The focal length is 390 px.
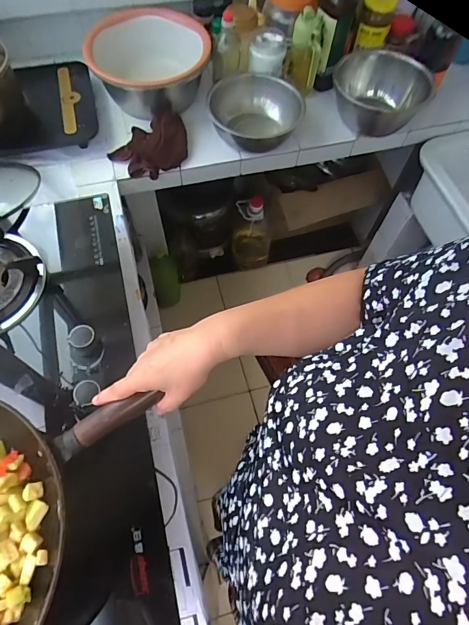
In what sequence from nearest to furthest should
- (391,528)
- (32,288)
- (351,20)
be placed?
1. (391,528)
2. (32,288)
3. (351,20)

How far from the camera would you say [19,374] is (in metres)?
1.383

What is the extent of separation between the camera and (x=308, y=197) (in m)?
1.371

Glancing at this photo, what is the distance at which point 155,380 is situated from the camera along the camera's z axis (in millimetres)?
403

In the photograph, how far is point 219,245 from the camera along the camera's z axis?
157.0 centimetres

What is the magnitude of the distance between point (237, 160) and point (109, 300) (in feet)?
4.643

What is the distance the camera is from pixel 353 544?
0.773ft

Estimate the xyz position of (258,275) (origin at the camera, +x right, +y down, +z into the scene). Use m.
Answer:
(0.103, -0.155, 1.661)

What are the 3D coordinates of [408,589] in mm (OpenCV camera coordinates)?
(87, 139, 197)

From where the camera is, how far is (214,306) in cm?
171.6

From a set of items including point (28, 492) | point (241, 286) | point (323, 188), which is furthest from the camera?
point (241, 286)

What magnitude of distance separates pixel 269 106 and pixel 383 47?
1.088 ft

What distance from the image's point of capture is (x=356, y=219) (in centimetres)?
162.0

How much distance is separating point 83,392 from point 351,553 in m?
0.441

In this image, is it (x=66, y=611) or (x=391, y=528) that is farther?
(x=66, y=611)

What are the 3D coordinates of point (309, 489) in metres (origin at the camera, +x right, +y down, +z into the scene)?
(0.054, 0.129, 0.285)

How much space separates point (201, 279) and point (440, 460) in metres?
1.438

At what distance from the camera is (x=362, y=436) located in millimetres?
267

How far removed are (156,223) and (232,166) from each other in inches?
14.31

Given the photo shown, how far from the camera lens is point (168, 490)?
2.051ft

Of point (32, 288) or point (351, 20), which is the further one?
point (351, 20)

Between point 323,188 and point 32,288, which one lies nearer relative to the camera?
point 32,288

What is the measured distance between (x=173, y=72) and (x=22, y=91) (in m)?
0.489
